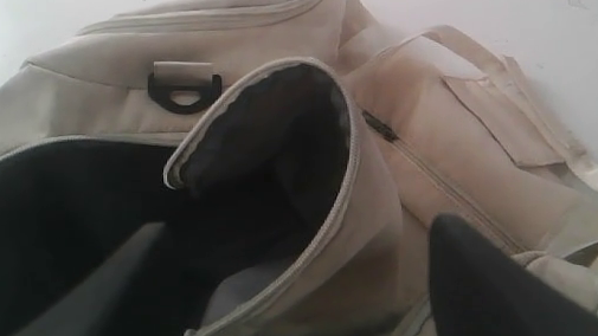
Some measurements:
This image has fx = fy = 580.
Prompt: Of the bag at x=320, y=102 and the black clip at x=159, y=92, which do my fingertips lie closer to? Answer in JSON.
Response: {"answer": "bag"}

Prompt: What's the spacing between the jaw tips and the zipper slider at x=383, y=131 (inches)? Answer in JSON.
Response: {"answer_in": 15}

